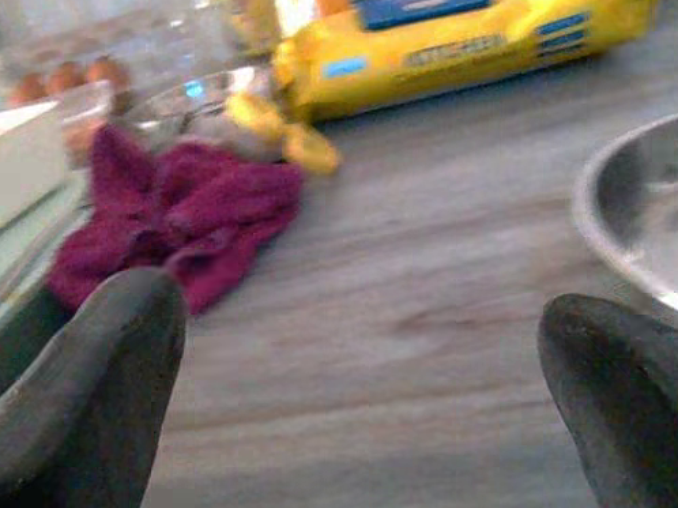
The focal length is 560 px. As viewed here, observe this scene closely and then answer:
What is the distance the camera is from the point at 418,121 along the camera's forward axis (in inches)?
14.51

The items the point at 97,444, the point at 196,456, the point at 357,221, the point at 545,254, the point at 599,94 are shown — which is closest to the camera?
the point at 97,444

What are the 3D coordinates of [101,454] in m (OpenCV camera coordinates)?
(-0.028, 0.024, 0.065)

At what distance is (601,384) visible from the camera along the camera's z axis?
8.1 cm

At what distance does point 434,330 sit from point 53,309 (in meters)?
0.182

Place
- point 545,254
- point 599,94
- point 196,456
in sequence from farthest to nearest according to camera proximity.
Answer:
point 599,94 → point 545,254 → point 196,456

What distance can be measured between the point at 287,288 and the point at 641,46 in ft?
1.007

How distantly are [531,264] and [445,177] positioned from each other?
0.093 metres

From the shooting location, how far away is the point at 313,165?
1.026 feet

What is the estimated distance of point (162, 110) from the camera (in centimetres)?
48.2

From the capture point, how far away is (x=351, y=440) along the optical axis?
0.165 meters

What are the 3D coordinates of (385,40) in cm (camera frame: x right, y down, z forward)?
(3.1, -14.1, 37.2)

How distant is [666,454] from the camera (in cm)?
6.7

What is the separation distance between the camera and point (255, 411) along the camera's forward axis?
0.185 m

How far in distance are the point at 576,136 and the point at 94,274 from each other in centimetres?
25.1

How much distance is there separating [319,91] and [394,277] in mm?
189

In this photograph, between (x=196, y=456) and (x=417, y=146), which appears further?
(x=417, y=146)

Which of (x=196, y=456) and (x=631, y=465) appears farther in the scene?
(x=196, y=456)

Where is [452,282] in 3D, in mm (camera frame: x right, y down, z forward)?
(44, 11, 218)

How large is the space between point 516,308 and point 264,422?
0.095m

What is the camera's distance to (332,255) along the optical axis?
0.844ft

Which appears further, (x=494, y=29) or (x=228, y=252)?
(x=494, y=29)

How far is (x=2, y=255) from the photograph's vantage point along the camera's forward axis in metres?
0.298
